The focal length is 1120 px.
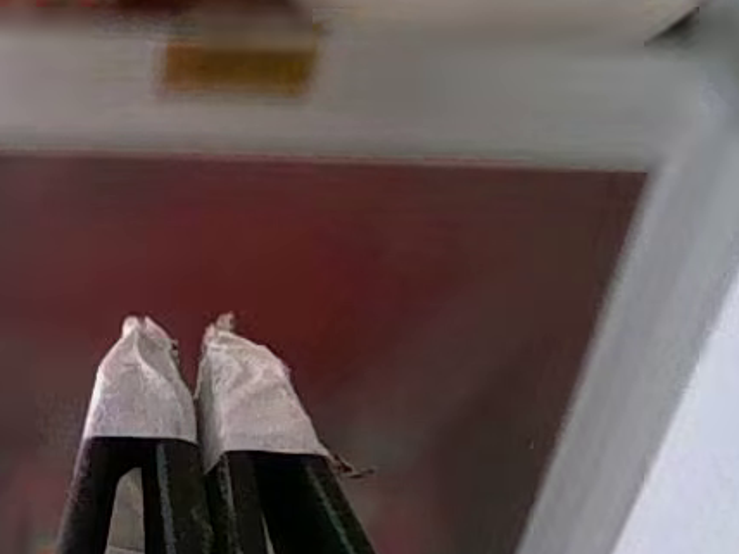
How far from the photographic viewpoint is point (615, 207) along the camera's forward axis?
0.77 meters

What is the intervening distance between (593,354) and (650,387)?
0.05m

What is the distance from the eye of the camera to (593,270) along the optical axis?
79.2 centimetres

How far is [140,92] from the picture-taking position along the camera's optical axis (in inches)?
26.24

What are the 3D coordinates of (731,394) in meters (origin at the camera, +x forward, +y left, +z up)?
(0.801, -0.229, -0.080)

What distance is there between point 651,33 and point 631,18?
0.02 m

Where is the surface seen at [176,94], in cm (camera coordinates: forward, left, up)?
(67.1, 11.4, 10.8)

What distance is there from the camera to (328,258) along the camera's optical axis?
75.3 centimetres

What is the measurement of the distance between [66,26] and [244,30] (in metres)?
0.10

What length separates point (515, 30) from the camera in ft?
2.37

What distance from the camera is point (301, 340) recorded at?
785 mm

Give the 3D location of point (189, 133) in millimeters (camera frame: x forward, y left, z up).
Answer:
(685, 109, 87)

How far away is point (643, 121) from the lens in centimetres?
73.9

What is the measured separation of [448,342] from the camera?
2.646 feet

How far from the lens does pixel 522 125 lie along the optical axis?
72.3cm

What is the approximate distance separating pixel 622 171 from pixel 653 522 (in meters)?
0.28

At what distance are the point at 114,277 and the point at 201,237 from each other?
6.3 cm

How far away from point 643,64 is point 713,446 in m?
0.26
